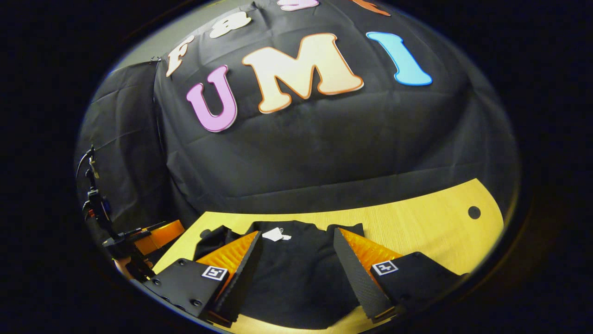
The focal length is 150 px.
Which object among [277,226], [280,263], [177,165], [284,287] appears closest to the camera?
[284,287]

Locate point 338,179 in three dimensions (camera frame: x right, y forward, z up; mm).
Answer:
(173, 560, 11)

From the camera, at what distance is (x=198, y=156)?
65.5 centimetres

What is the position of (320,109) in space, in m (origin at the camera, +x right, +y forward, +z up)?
(0.090, 0.442, 0.265)

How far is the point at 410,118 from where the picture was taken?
364 mm

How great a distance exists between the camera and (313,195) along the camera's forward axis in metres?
0.621

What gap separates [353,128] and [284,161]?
285 mm

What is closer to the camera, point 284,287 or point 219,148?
point 284,287

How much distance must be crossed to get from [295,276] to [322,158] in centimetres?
43.3

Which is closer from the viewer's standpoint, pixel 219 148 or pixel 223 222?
pixel 223 222

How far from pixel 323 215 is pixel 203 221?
44.9 cm

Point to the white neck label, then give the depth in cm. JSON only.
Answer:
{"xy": [273, 235], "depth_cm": 35.0}

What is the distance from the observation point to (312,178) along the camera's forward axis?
0.584 m

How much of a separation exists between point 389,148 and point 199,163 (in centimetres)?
84.8

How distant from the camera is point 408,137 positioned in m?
0.403

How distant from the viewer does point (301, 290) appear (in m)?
0.194

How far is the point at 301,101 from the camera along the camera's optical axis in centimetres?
44.0

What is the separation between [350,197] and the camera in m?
0.588
